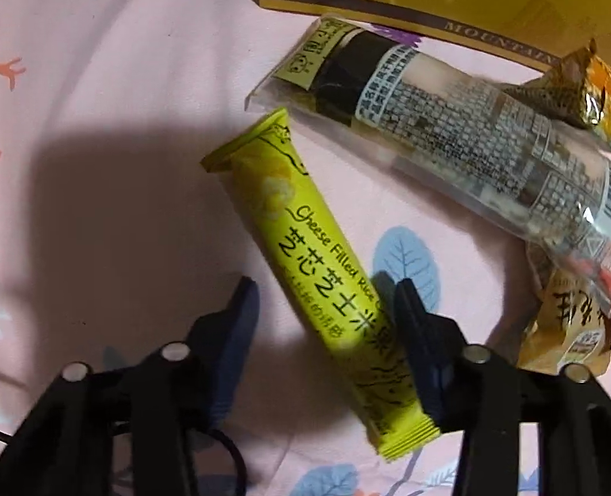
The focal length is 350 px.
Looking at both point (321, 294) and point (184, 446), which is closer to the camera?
point (184, 446)

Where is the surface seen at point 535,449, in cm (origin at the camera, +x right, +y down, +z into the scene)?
(11.0, 10.6, 12.7)

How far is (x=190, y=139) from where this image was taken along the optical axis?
0.435 ft

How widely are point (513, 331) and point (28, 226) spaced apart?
0.222 m

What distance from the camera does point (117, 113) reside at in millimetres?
132

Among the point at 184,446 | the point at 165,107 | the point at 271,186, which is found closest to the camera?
the point at 184,446

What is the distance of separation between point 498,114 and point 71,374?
0.464 feet

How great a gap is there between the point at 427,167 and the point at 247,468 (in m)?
0.136

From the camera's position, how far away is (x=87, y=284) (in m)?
0.127

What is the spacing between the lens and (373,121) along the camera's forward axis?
0.355 feet

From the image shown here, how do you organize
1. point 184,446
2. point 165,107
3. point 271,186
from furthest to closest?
point 165,107
point 271,186
point 184,446

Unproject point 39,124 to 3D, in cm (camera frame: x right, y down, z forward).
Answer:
(-13.3, -5.4, 13.0)

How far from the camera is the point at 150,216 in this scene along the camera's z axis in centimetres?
13.0

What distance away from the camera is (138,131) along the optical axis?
132 mm

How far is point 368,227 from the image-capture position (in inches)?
5.25

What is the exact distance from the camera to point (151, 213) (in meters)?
0.130

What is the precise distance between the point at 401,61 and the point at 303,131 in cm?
4.8

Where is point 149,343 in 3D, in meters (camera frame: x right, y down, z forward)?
(-0.061, 0.039, 0.127)

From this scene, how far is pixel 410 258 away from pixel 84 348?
140 mm

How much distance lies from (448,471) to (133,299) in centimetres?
15.1

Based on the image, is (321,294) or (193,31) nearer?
(321,294)

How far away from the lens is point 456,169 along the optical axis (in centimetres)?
10.1
